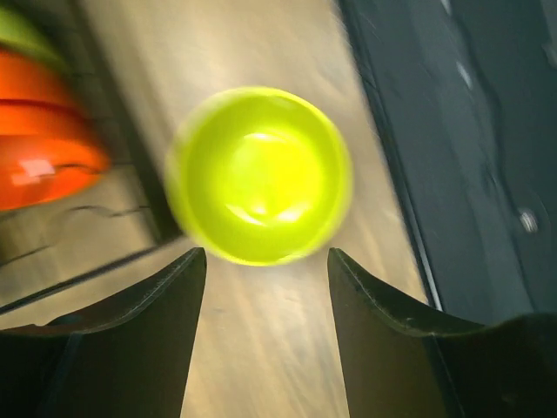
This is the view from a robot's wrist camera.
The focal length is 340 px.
Input: To avoid the orange bowl @ (53,156), does the gripper go right or left?
Output: Right
Input: Determine whether the gripper fingers lie to the left or right of the dish rack @ (58,244) in image coordinates.
Output: Right
Input: To bring the orange bowl @ (53,156) over to the dish rack @ (58,244), does the robot need to move it down or up in the image?
Output: Down
